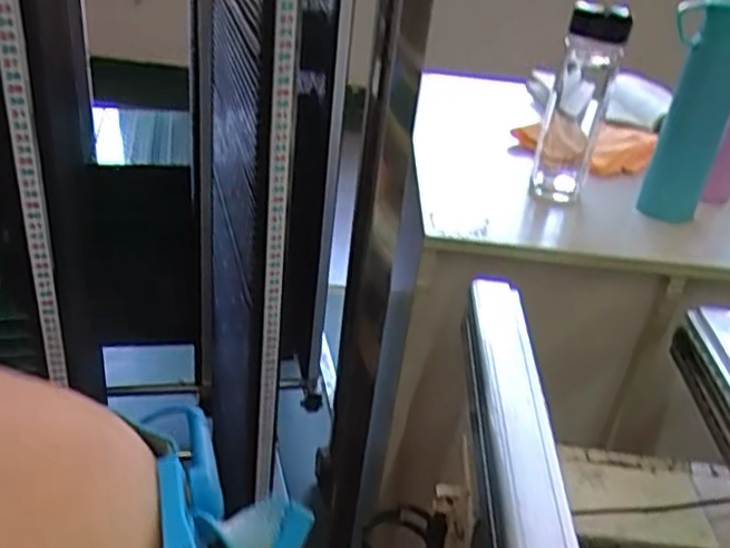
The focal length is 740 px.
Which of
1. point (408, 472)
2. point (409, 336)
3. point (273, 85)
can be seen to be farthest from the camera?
point (408, 472)

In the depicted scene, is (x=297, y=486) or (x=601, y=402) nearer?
(x=601, y=402)

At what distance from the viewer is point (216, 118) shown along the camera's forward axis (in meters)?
0.961

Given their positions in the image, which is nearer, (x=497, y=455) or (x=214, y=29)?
(x=497, y=455)

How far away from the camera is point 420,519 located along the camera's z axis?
0.788 metres

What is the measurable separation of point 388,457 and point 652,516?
392 millimetres

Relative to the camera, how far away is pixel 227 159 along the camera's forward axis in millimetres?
883

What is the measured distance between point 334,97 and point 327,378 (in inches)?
22.81

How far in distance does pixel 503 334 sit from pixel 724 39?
45.8cm

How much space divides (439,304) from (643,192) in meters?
0.301

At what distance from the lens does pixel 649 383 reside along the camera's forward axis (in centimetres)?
93.9

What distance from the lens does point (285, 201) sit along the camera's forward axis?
2.217ft

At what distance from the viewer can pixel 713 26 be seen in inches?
33.17

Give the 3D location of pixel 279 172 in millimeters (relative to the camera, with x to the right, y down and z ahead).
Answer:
(-76, -90, 654)

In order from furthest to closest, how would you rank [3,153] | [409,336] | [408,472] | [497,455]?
[408,472] → [409,336] → [3,153] → [497,455]

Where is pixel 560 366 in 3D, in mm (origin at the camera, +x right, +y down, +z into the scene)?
(244, 116, 935)

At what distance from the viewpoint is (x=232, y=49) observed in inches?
32.65

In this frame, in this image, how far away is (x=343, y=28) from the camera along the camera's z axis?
0.991 metres

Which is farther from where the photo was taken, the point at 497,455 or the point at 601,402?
the point at 601,402

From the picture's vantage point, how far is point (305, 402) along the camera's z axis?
4.524 ft

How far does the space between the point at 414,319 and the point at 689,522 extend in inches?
13.81

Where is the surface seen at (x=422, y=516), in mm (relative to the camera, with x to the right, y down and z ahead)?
(62, 258, 789)

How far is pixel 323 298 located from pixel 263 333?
1.904ft
